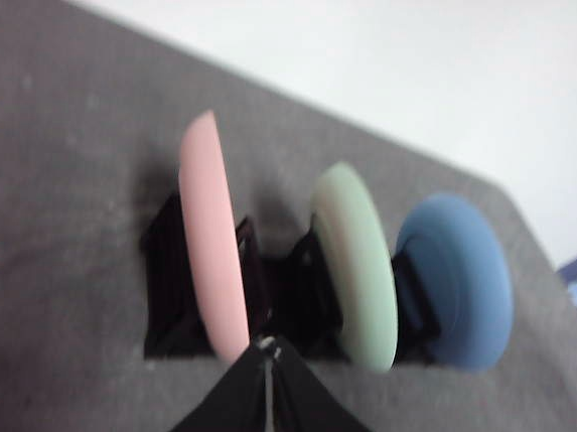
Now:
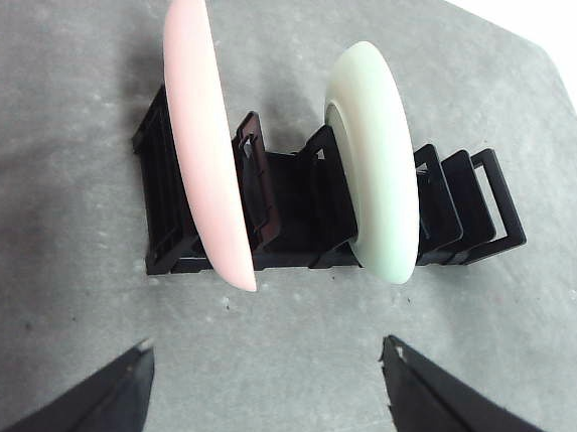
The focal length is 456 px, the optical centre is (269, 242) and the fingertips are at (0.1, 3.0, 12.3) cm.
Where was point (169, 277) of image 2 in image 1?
[165, 362]
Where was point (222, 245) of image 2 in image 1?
[223, 319]
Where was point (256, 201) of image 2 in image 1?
[249, 293]
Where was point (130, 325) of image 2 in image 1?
[124, 406]
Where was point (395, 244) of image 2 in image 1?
[376, 334]
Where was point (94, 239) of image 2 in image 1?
[97, 324]
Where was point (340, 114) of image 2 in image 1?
[323, 218]
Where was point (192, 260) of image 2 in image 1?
[189, 343]
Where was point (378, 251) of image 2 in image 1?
[361, 340]
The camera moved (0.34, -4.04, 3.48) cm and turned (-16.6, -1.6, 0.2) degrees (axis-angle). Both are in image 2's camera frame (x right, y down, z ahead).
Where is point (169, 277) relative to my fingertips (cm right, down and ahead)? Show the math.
In image 1: (165, 362)
Lens distortion: small
Without the rotation = (165, 362) rotated by (16.6, 1.6, -0.2) degrees = (182, 227)
Parallax in y = 227 - 277 = -50 px
Pixels from centre = 227 - 242 = -15 px
Depth = (focal length * move down - pixels from centre * move ahead) / parallax = (456 * (-4.04) - (-15) * 3.48) / (-50) = (-1842.24 - (-52.2)) / (-50) = -1790.04 / (-50) = 35.8 cm
Right of the camera = (x - centre x) * depth / focal length = (169 - 269) * 35.8 / 456 = -7.9 cm
Down from the camera = (y - centre y) * depth / focal length = (277 - 242) * 35.8 / 456 = 2.7 cm
Offset = (right, down, depth) - fingertips = (-7.9, 2.7, 35.8) - (0.1, 3.0, 12.3) = (-8.0, -0.3, 23.5) cm
If I closed now, would that point be between the fingertips? no
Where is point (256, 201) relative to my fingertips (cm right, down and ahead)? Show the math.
In image 1: (249, 293)
Lens distortion: small
Without the rotation = (249, 293) rotated by (16.6, 1.6, -0.2) degrees = (262, 160)
Parallax in y = 160 - 201 = -41 px
Pixels from centre = 160 - 242 = -82 px
Depth = (focal length * move down - pixels from centre * move ahead) / parallax = (456 * (-4.04) - (-82) * 3.48) / (-41) = (-1842.24 - (-285.36)) / (-41) = -1556.88 / (-41) = 38.0 cm
Right of the camera = (x - centre x) * depth / focal length = (256 - 269) * 38.0 / 456 = -1.1 cm
Down from the camera = (y - centre y) * depth / focal length = (201 - 242) * 38.0 / 456 = -3.4 cm
Offset = (right, down, depth) - fingertips = (-1.1, -3.4, 38.0) - (0.1, 3.0, 12.3) = (-1.2, -6.4, 25.7) cm
If I closed now, would that point be between the fingertips? no
